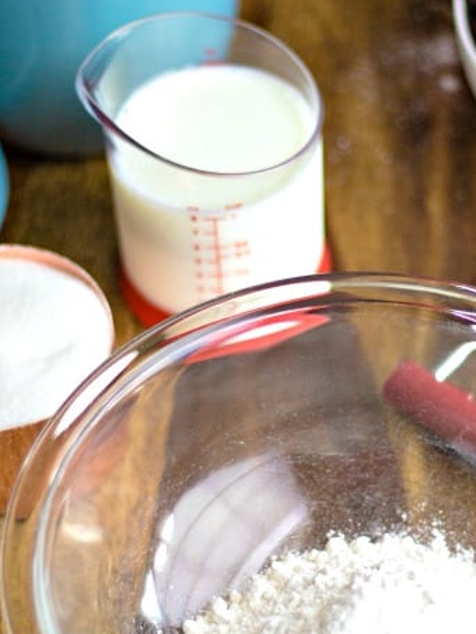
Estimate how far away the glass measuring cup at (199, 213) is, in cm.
84.6
